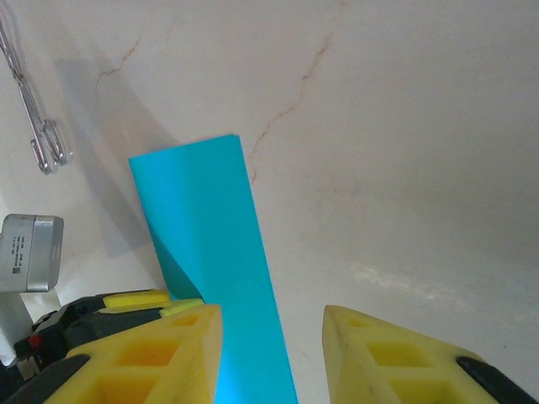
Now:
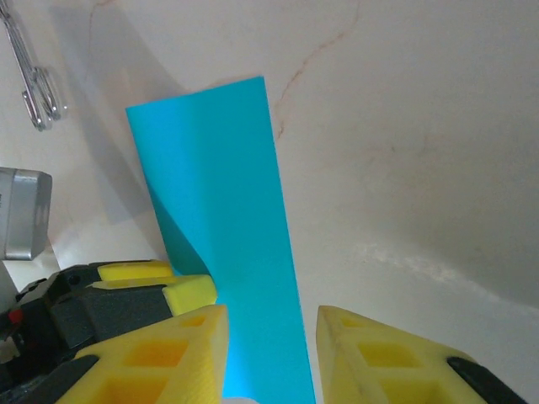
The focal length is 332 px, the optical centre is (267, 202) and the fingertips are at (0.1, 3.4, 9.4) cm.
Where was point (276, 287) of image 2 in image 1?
[259, 306]
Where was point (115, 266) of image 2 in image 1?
[119, 296]
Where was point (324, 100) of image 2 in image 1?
[284, 154]
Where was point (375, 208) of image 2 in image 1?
[327, 236]
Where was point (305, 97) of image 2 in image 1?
[270, 151]
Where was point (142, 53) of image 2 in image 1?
[141, 112]
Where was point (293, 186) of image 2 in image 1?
[266, 220]
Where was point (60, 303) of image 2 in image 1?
[72, 327]
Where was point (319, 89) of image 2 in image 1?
[280, 146]
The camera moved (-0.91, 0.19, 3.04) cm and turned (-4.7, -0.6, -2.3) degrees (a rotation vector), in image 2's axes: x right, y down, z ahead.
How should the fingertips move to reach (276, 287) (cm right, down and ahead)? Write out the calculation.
In image 1: (259, 306)
Lens distortion: small
With the camera's turn undone = (259, 306) rotated by (4.7, 0.6, 2.3) degrees = (259, 276)
Parallax in x = 259 − 276 = -17 px
Pixels from centre = 259 − 267 = -8 px
Depth = (focal length × move right − pixels from centre × move ahead) ÷ parallax = (332 × (-0.91) − (-8) × 3.04) ÷ (-17) = (-302.12 − (-24.32)) ÷ (-17) = -277.8 ÷ (-17) = 16.3 cm
Right of the camera = (x − centre x) × depth ÷ focal length = (276 − 267) × 16.3 ÷ 332 = 0.4 cm
Down from the camera = (y − centre y) × depth ÷ focal length = (287 − 202) × 16.3 ÷ 332 = 4.2 cm
From the fingertips = (right, down, depth) − fingertips = (0.4, 4.2, 16.3) − (0.1, 3.4, 9.4) = (0.3, 0.8, 6.9) cm
Is that point where the fingertips would close? no
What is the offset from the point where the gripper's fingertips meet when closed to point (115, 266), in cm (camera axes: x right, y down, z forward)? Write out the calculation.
In image 1: (119, 296)
Lens distortion: small
With the camera's turn undone = (119, 296) rotated by (4.7, 0.6, 2.3) degrees = (123, 261)
Parallax in x = 123 − 115 = 8 px, too small to triangulate
Depth by eye ≈ 21.3 cm
Right of the camera = (x − centre x) × depth ÷ focal length = (115 − 267) × 21.3 ÷ 332 = -9.8 cm
Down from the camera = (y − centre y) × depth ÷ focal length = (266 − 202) × 21.3 ÷ 332 = 4.1 cm
From the fingertips = (right, down, depth) − fingertips = (-9.8, 4.1, 21.3) − (0.1, 3.4, 9.4) = (-9.9, 0.7, 11.9) cm
Is that point where the fingertips would close? no
